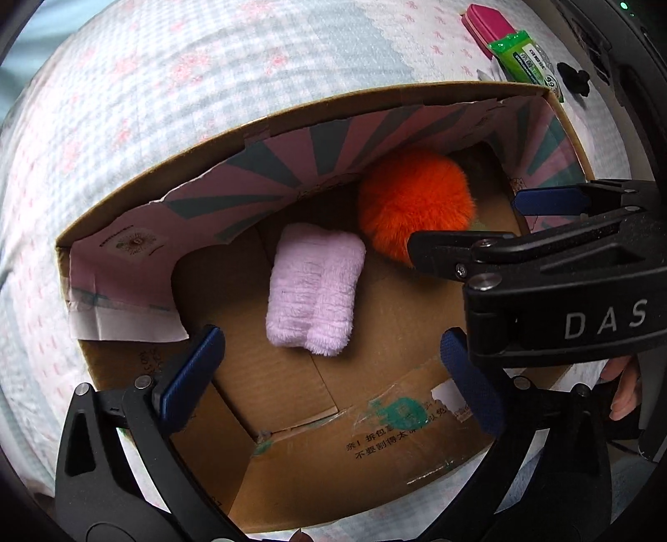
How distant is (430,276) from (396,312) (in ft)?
0.126

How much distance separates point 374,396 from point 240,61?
31.5 cm

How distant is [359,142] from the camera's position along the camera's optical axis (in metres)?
0.120

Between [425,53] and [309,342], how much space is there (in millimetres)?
297

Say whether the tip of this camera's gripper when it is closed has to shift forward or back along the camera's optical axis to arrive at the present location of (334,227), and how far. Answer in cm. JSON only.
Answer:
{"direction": "forward", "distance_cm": 4.6}

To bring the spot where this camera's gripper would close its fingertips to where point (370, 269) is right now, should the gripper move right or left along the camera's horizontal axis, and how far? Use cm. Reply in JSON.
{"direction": "right", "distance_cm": 2.6}

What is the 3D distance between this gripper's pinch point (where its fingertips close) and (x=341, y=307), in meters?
0.013

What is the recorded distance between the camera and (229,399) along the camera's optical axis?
6.37 inches

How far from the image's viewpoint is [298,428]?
0.529 ft

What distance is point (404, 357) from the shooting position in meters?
0.184

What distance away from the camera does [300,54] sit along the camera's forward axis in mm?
186

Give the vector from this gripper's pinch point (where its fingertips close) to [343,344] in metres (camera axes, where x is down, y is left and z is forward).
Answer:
(0.017, -0.005, 0.012)

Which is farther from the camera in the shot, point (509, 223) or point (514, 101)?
point (509, 223)

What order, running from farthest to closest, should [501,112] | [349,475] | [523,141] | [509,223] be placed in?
[509,223], [523,141], [501,112], [349,475]

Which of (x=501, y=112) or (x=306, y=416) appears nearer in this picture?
(x=501, y=112)

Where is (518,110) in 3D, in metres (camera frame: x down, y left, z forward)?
(-0.109, -0.139, 0.134)

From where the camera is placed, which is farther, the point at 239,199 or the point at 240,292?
the point at 240,292

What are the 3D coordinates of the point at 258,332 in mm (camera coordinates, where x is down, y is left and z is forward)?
(54, 53, 168)

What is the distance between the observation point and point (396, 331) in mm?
184

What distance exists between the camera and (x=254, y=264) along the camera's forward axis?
16.9cm

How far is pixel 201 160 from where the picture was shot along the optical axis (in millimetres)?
83

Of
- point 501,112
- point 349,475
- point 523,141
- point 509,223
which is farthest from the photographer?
point 509,223

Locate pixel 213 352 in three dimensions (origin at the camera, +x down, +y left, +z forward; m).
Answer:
(0.042, 0.052, 0.096)

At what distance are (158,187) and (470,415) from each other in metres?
0.185

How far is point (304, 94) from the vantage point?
0.186 m

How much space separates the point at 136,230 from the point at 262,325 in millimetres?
105

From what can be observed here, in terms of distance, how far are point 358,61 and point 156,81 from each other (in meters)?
0.206
